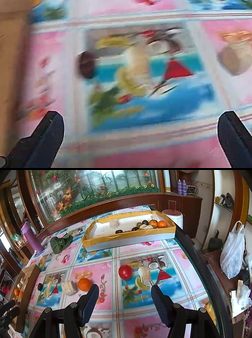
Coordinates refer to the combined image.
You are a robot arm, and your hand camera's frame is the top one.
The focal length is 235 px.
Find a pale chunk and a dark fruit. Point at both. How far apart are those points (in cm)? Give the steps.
Pale chunk: pixel (236, 58), depth ≈ 22.7 cm
Dark fruit: pixel (87, 65), depth ≈ 22.1 cm
Offset across the image ≈ 14.9 cm
Depth offset = 22.7 − 22.1 = 0.6 cm
Distance = √(offset across the image² + depth offset²) = √(14.9² + 0.6²) = 14.9 cm
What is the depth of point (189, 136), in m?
0.194
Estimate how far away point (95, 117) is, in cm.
19.9
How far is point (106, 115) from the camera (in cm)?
20.2
